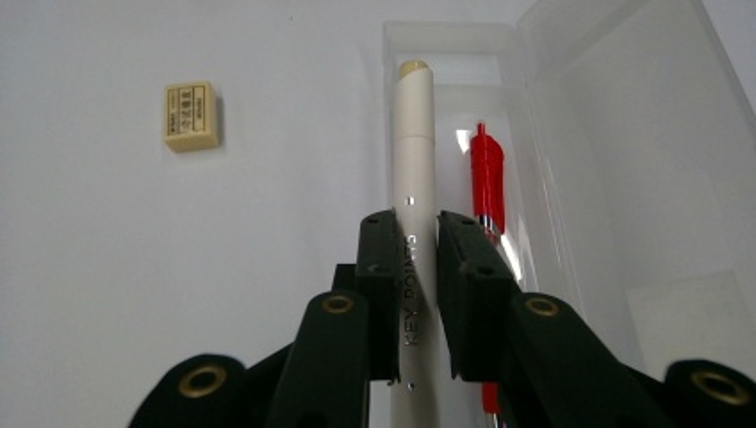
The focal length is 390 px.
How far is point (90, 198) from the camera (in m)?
0.185
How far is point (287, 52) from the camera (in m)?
0.221
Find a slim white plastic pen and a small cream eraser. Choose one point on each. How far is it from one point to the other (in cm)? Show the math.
Slim white plastic pen: pixel (412, 393), depth ≈ 8.4 cm
Small cream eraser: pixel (189, 131), depth ≈ 18.5 cm
Gap across the image ≈ 12.5 cm
Depth gap = 18.5 - 8.4 = 10.1 cm
Total distance = sqrt(gap across the image^2 + depth gap^2) = sqrt(12.5^2 + 10.1^2) = 16.1 cm
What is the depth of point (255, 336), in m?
0.165
